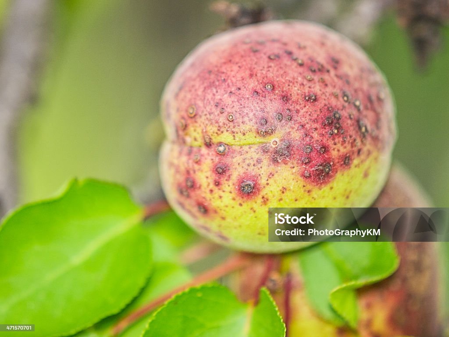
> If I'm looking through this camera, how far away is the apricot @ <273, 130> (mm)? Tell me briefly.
The apricot @ <273, 130> sits about 113 mm away.
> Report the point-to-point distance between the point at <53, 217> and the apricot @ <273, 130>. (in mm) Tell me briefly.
Just about 47 mm.
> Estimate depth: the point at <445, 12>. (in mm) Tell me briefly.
About 151 mm.
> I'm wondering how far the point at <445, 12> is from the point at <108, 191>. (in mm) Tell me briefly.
Somewhere around 86 mm.
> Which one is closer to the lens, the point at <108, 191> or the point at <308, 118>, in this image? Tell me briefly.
Closer: the point at <308, 118>
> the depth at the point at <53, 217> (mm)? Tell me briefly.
About 128 mm.
